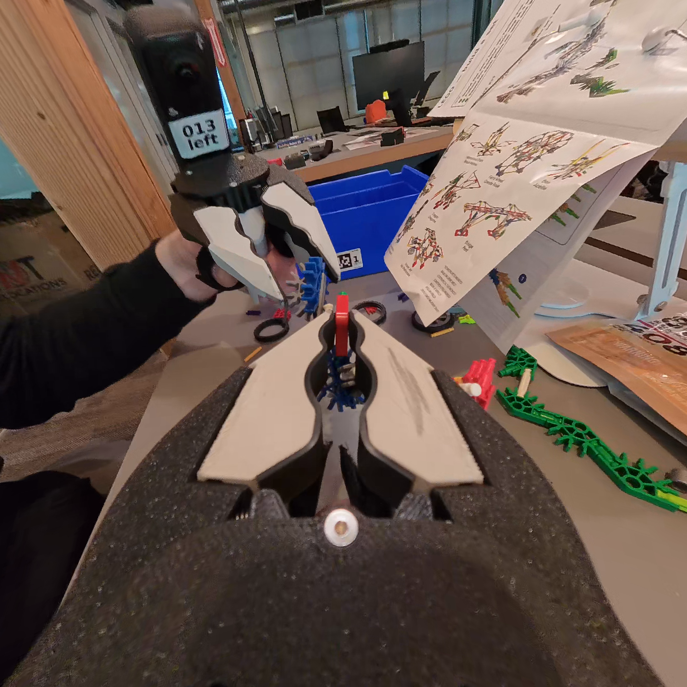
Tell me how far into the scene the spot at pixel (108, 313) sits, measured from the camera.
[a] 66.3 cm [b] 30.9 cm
[b] 30.9 cm
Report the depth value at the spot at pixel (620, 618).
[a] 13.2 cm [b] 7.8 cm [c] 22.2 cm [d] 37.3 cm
[a] 13.2 cm
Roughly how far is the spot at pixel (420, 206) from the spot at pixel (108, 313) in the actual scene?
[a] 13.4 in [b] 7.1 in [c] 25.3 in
[a] 13.4 in
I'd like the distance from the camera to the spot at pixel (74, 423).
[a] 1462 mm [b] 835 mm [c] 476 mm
[a] 1462 mm
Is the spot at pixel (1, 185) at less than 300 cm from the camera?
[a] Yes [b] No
[a] Yes
